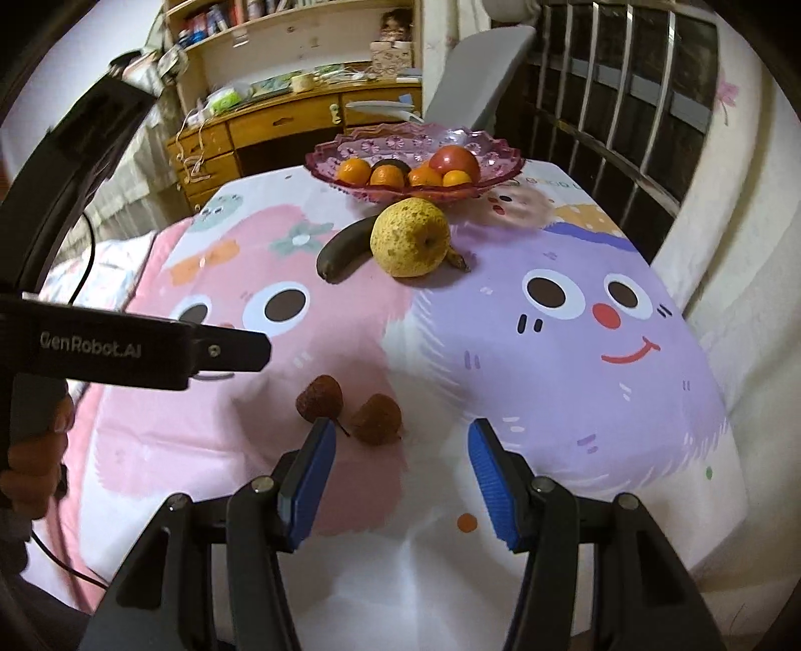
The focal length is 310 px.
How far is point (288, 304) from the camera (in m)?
0.267
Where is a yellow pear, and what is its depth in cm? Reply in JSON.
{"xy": [410, 235], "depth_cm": 23.1}
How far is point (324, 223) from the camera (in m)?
0.344
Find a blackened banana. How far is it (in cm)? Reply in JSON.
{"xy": [340, 251], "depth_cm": 27.5}
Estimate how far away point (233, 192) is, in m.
0.440
